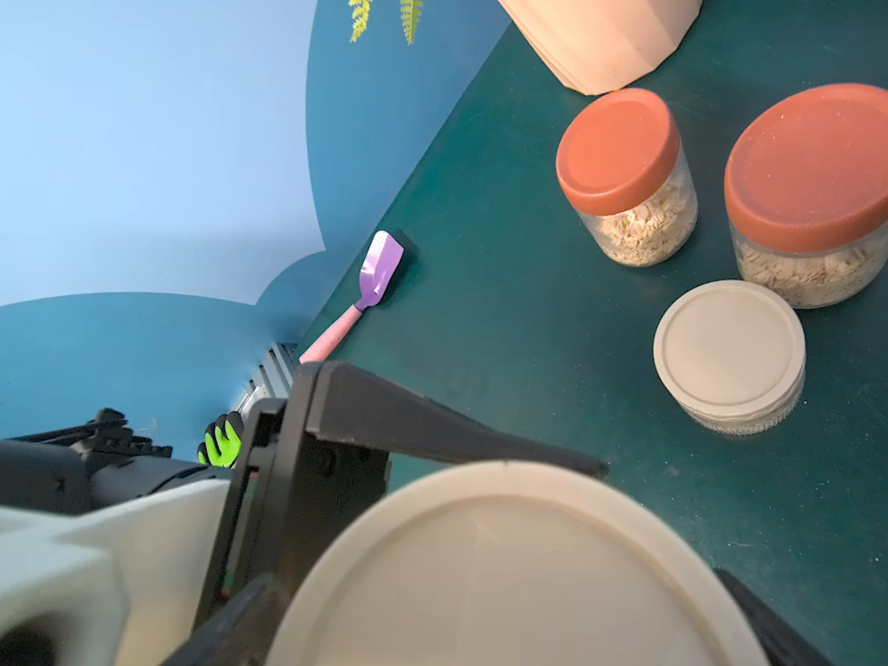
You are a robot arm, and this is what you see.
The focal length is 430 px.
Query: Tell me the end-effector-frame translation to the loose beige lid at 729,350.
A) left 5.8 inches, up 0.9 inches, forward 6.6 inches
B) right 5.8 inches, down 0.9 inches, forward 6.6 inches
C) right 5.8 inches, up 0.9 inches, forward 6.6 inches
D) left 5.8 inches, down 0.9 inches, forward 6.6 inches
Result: B) right 5.8 inches, down 0.9 inches, forward 6.6 inches
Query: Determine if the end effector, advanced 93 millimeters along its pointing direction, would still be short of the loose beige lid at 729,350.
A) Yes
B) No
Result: A) Yes
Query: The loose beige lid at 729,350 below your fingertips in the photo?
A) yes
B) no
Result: B) no
